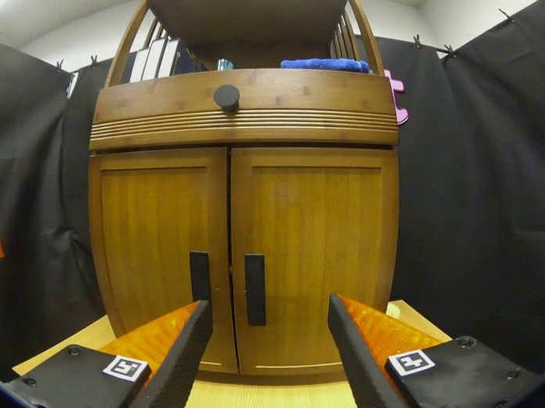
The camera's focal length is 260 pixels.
Where along the depth axis is the spot at (292,185), counting from the camera?
(A) 16.2 in
(B) 8.7 in
(C) 4.7 in
(D) 30.0 in
Answer:
A
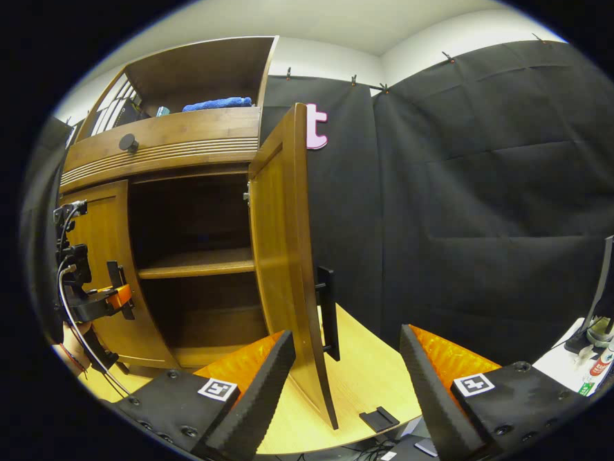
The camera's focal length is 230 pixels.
Where along the depth axis is the blue cloth near (217,103), counting from the camera?
(A) 9.9 in
(B) 17.2 in
(C) 5.7 in
Answer:
B
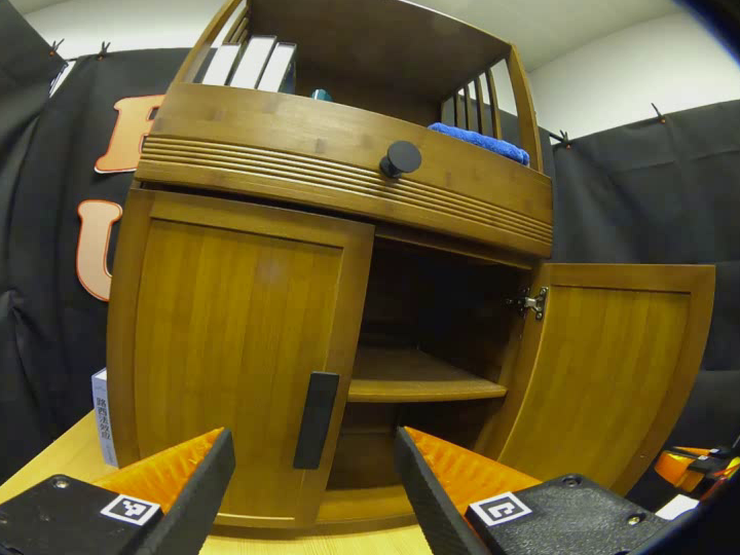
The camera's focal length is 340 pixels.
Where along the depth axis is the round knob near (400,158), counting from the camera?
(A) 8.0 in
(B) 12.8 in
(C) 20.7 in
Answer:
B
